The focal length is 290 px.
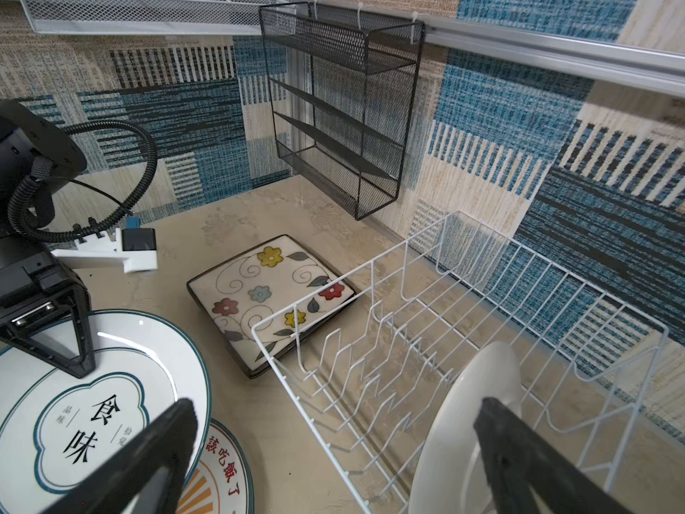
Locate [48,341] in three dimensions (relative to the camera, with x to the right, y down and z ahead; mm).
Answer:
(-274, 73, 264)

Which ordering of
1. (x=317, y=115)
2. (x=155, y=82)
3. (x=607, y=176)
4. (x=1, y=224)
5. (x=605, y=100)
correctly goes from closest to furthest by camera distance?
(x=1, y=224) → (x=605, y=100) → (x=607, y=176) → (x=155, y=82) → (x=317, y=115)

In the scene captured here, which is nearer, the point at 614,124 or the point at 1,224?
the point at 1,224

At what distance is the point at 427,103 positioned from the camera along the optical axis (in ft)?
1.809

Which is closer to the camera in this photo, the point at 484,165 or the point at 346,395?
the point at 346,395

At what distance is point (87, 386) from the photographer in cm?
27.5

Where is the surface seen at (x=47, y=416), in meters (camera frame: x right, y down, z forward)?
(-0.267, 0.134, 0.256)

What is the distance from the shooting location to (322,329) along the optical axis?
49.9 centimetres

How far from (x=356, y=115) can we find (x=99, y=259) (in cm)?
58.8

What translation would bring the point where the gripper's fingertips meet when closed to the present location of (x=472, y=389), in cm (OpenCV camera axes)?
(11.2, 5.5, 15.5)

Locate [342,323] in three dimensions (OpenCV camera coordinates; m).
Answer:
(-0.001, 0.109, 0.510)

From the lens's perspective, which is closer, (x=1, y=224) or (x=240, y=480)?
(x=1, y=224)

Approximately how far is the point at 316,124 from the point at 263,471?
2.402 ft

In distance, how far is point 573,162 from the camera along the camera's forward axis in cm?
41.5

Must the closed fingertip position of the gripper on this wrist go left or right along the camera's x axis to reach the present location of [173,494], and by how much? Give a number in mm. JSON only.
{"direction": "left", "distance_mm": 48}

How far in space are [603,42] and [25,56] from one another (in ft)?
2.826

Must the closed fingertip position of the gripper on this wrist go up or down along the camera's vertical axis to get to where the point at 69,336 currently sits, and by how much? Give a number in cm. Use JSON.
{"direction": "down", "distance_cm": 2.2}

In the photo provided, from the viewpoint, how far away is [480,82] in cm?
46.7

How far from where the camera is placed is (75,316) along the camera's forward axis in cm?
27.0

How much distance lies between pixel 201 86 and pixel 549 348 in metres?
0.875

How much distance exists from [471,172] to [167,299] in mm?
596

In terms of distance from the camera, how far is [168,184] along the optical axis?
0.730 m

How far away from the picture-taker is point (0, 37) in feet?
1.475

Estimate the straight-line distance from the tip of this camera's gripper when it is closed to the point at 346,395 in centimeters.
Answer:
35.5

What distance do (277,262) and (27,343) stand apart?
1.141 ft

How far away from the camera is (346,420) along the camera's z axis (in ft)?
1.289

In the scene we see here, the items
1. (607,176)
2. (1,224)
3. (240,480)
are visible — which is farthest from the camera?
(607,176)
